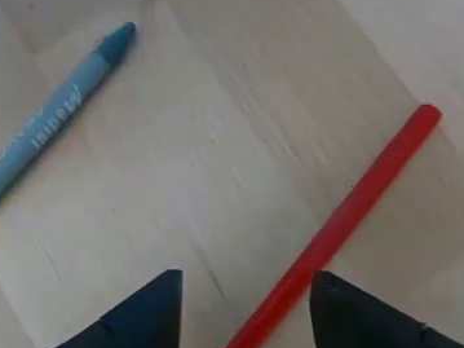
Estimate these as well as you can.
Q: camera view, up or down, to get the fingers pointed at the grey-blue crayon seen at 34,133
A: Up.
Q: What's the sideways correction so the jaws line up with the plain red pencil seen at 313,260? Roughly is fine.
A: Right 20mm.
Q: With 20mm more along my pointing direction, would I still be short of the grey-blue crayon seen at 34,133?
A: Yes.
Q: how much to nudge the hand left or right for the grey-blue crayon seen at 34,133
Roughly is fine.
A: Left 68mm.
